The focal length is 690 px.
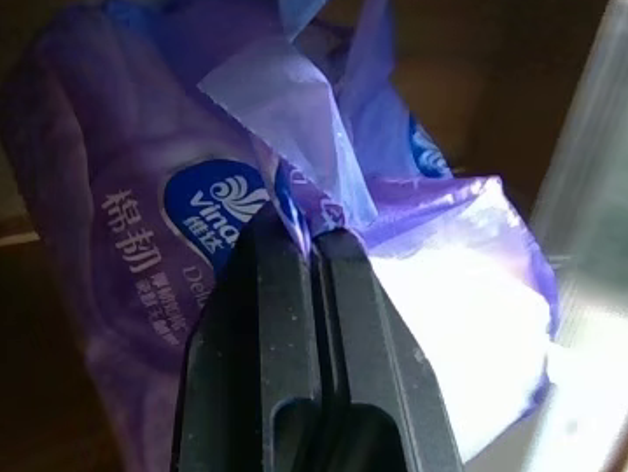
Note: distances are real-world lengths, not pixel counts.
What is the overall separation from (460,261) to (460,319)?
0.011 meters

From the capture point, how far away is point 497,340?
12.9cm

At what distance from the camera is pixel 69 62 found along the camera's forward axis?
0.136 m

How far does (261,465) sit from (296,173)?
0.054 meters

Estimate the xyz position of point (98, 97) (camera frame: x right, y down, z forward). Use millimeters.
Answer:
(-42, -27, 130)

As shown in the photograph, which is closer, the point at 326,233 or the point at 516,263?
the point at 326,233

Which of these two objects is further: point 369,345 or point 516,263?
point 516,263

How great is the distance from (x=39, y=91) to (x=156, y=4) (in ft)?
0.105

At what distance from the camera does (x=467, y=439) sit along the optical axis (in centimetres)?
12.3

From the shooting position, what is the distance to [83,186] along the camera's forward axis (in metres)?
0.128

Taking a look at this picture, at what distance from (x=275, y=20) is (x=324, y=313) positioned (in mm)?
74

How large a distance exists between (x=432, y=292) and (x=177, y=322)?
4.4 centimetres

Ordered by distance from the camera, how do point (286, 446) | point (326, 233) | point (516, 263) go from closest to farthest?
point (286, 446), point (326, 233), point (516, 263)

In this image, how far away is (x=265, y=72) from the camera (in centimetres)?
11.5

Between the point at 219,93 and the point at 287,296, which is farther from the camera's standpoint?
the point at 219,93

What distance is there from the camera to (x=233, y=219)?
4.50 inches

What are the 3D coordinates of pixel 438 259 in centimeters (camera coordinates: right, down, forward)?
(2.2, 0.4, 12.6)

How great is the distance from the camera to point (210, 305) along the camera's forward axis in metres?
0.085

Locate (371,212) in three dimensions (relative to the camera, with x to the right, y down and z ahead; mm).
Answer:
(9, -4, 117)

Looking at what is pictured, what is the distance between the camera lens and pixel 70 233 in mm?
130

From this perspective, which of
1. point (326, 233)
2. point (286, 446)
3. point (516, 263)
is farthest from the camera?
point (516, 263)

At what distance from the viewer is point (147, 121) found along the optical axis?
0.409 feet

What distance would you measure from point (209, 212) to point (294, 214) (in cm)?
1.9
